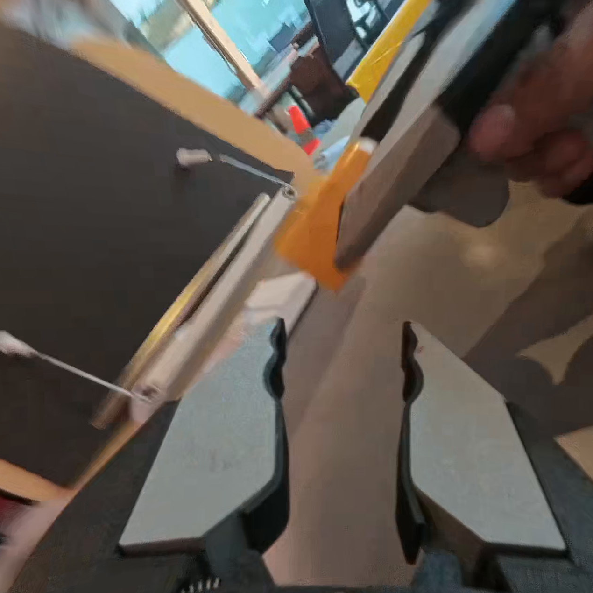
distance camera point (498, 533)
5cm.
how far apart point (95, 162) and point (212, 197)
9cm.
What distance separates point (212, 197) from the camera?
33cm.
Range to point (81, 382)?
25cm.
